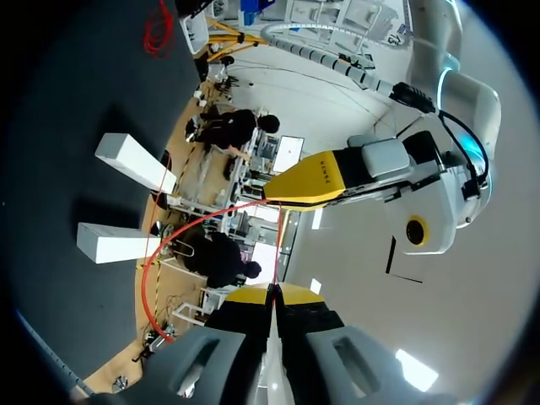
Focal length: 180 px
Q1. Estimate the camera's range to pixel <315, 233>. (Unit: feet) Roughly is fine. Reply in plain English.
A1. I'd say 16 feet.

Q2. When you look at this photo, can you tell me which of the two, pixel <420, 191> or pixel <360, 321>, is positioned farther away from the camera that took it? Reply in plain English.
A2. I think pixel <360, 321>.

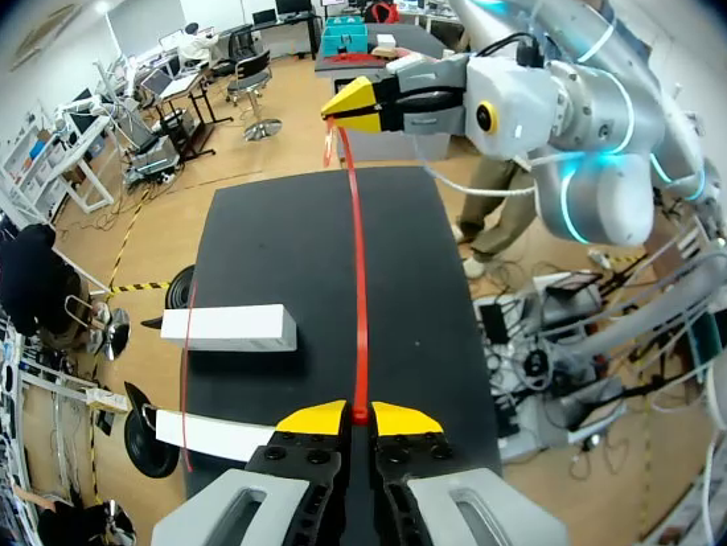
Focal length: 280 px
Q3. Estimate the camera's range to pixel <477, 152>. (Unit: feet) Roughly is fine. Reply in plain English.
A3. I'd say 7 feet.

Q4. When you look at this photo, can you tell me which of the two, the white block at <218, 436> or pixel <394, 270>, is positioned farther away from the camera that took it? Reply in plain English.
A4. I think pixel <394, 270>.

